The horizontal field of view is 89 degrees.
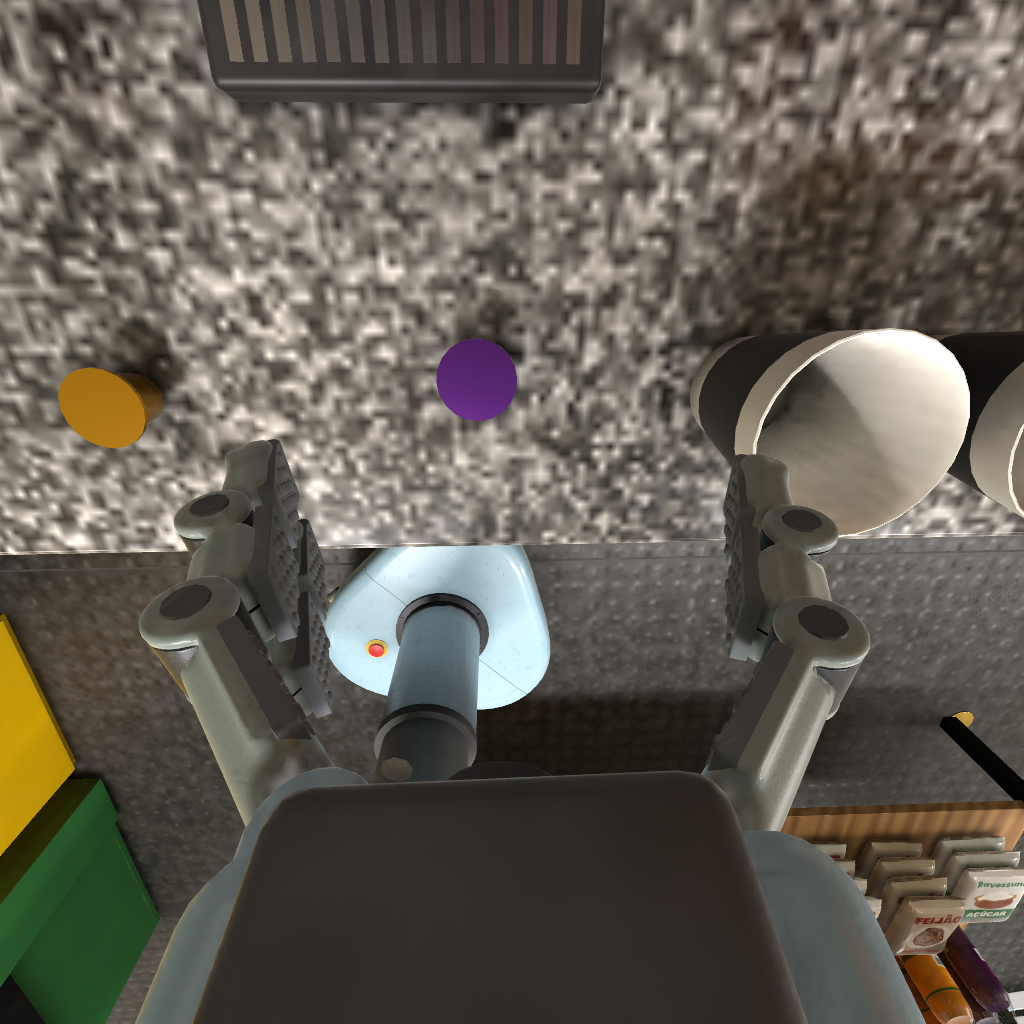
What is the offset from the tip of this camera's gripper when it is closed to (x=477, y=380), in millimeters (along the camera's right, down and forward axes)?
(-16, -55, 90)

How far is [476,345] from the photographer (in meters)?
0.229

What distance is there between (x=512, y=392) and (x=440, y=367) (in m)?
0.034

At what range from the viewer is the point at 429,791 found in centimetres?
3.4

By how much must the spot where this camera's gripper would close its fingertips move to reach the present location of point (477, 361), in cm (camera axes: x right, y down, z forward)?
(-1.6, -6.3, 8.7)

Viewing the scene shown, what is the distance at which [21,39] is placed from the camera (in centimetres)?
20.4

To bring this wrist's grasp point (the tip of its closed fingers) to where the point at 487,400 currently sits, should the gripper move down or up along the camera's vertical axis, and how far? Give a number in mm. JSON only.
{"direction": "up", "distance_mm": 47}

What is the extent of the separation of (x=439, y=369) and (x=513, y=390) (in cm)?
3.5

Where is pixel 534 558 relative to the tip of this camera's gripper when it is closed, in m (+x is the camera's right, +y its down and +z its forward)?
(0.058, 0.125, 1.188)

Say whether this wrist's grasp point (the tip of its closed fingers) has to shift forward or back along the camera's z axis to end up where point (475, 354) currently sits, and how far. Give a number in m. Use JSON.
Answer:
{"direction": "forward", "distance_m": 0.085}

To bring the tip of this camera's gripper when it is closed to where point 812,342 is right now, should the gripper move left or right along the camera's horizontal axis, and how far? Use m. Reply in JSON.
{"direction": "right", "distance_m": 0.105}

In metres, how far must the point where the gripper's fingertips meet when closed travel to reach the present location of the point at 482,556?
0.893

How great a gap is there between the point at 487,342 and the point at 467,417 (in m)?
0.035

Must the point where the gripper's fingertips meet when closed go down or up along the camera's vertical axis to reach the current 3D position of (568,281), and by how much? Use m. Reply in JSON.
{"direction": "up", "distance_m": 0.105}

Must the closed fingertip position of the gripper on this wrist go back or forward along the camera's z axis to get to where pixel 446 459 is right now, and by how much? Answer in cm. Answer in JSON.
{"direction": "forward", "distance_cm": 13.4}

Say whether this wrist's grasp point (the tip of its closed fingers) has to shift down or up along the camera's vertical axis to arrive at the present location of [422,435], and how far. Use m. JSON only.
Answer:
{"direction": "up", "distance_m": 0.036}

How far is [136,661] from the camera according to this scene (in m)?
1.425

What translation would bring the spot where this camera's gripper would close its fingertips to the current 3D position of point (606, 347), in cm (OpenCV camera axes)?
(4.7, -7.8, 11.3)

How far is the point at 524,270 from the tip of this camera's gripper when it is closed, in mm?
146

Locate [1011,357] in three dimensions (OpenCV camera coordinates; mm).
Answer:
(192, -59, 198)
